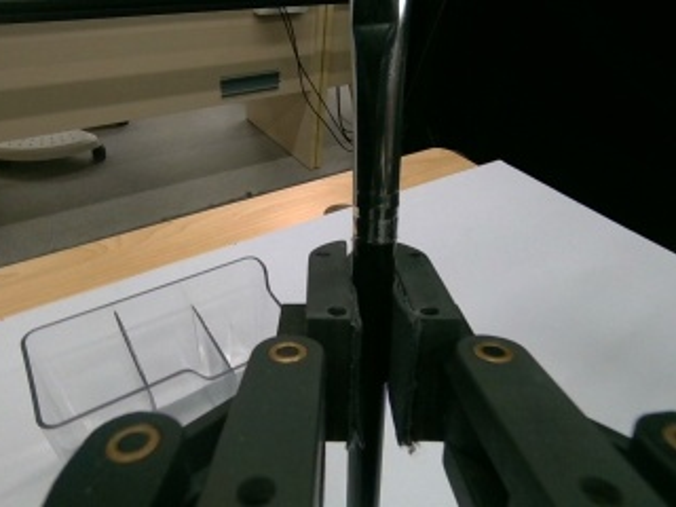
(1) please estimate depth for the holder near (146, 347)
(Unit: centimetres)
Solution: approximately 25.1cm
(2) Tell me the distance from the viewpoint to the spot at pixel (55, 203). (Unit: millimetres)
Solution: approximately 1492mm
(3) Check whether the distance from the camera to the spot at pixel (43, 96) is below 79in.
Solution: yes
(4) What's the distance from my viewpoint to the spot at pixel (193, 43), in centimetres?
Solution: approximately 131.3cm
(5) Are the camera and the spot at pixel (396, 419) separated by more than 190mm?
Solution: no
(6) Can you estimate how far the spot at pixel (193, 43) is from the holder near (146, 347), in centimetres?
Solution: approximately 129.3cm
